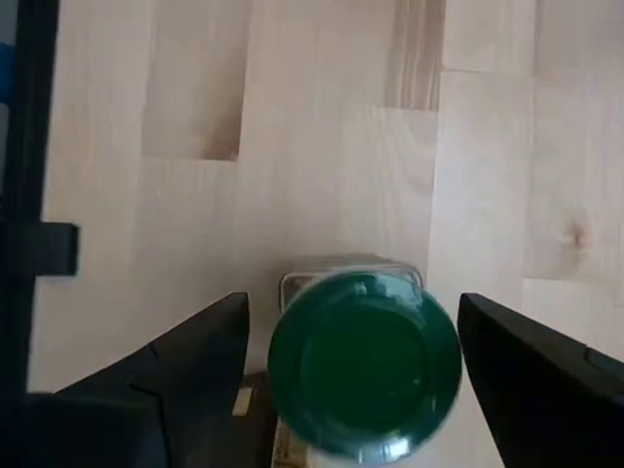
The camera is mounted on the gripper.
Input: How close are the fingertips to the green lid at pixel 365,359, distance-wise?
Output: 1.7 cm.
